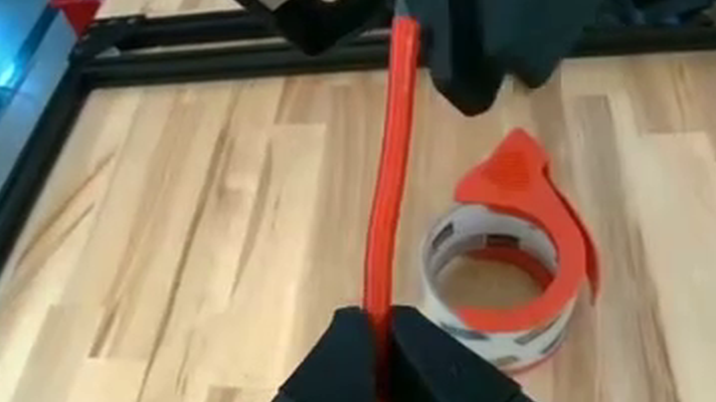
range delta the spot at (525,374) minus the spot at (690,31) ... -5 inches
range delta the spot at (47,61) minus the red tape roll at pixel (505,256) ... 68 inches
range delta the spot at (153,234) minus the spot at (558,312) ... 6 inches
